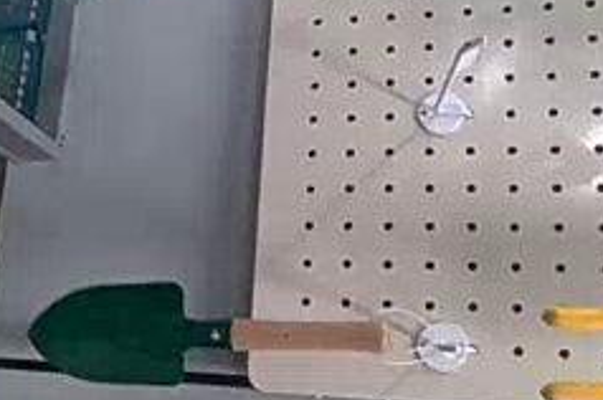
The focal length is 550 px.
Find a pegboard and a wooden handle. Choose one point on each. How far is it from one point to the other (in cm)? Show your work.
Pegboard: at (594, 198), depth ≈ 37.8 cm
Wooden handle: at (254, 335), depth ≈ 31.5 cm
Difference in the image plane ≈ 25.3 cm
Depth difference = 37.8 − 31.5 = 6.3 cm
Total distance = √(difference in the image plane² + depth difference²) = √(25.3² + 6.3²) = 26.1 cm
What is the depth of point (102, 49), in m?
0.529
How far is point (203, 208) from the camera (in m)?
0.475
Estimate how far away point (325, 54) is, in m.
0.440
